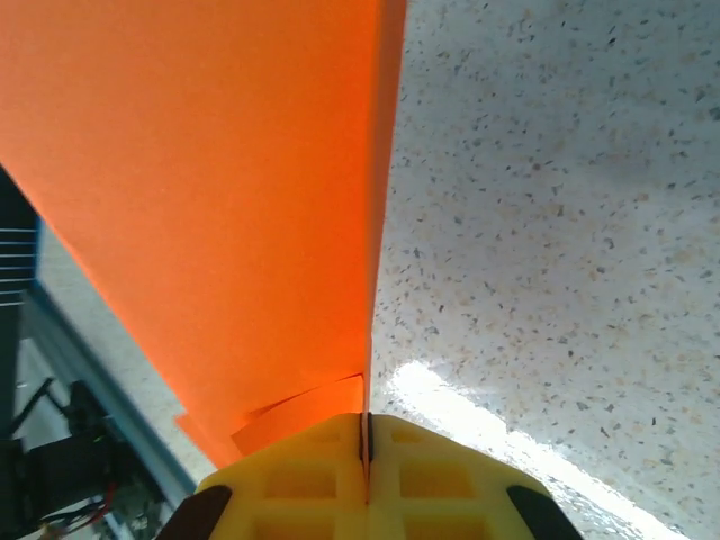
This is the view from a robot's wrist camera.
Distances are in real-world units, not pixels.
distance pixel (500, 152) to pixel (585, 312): 7.5 centimetres
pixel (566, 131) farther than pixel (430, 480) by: 10.3 centimetres
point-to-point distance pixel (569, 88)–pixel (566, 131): 1.6 centimetres
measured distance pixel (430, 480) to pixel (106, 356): 48.1 centimetres
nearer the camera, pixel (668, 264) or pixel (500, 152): pixel (668, 264)
